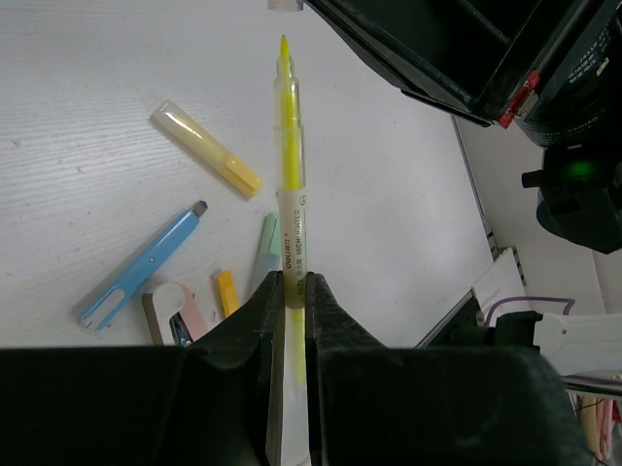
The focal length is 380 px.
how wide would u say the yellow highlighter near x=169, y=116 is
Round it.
2 cm
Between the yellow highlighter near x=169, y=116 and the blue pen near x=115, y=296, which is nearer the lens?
the blue pen
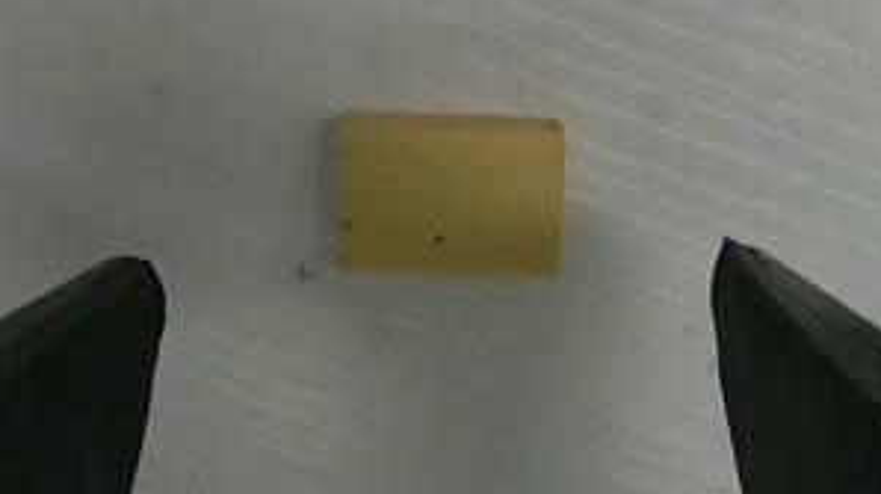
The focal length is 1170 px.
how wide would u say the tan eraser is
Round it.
3 cm
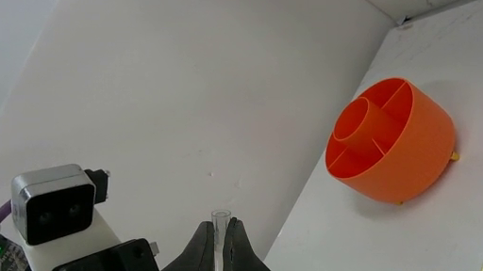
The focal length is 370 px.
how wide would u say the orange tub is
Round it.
14 cm
